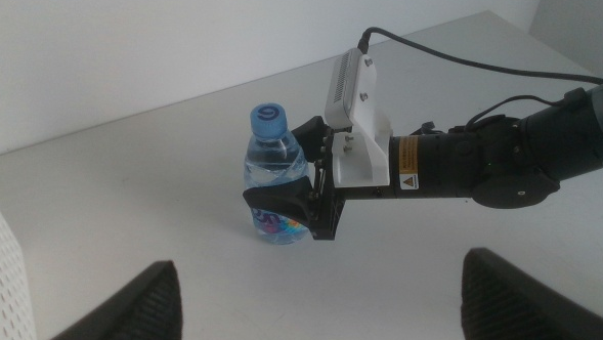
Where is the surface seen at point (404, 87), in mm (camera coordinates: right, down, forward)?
(158, -126, 707)

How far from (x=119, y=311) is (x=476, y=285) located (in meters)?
0.078

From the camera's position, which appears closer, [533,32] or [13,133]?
[13,133]

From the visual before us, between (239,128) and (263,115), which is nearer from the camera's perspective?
(263,115)

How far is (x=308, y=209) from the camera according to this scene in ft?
1.306

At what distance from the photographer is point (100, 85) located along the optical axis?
1.994 ft

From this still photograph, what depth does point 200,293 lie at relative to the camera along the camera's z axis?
465 mm

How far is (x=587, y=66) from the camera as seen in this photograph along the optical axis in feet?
2.944

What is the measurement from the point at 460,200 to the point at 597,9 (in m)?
0.561

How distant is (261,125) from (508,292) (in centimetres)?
31.6

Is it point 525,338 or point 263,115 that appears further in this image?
point 263,115

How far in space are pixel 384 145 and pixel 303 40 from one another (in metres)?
0.388

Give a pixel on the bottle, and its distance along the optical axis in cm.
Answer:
(272, 169), 41.9 cm

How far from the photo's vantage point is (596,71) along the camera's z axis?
0.886 m

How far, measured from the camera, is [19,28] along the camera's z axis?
1.709 ft

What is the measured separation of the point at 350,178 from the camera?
38.4 cm

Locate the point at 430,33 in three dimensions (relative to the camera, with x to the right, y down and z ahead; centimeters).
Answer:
(22.7, -24.1, 81.4)

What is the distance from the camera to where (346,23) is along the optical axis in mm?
727
